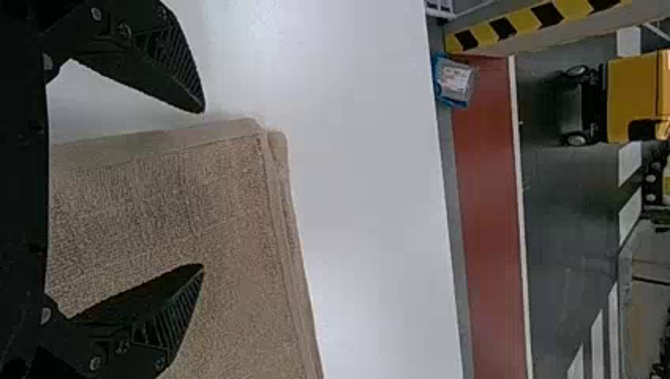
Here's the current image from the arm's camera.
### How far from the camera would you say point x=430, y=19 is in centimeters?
176.8 cm

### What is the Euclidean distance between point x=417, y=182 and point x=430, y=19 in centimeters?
168.5 cm

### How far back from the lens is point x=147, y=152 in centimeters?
19.7 cm

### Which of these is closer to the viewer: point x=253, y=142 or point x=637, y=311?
point x=253, y=142

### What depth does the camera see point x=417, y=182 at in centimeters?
38.2 cm

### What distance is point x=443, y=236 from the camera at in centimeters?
41.5 cm

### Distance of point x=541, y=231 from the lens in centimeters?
307.5 cm

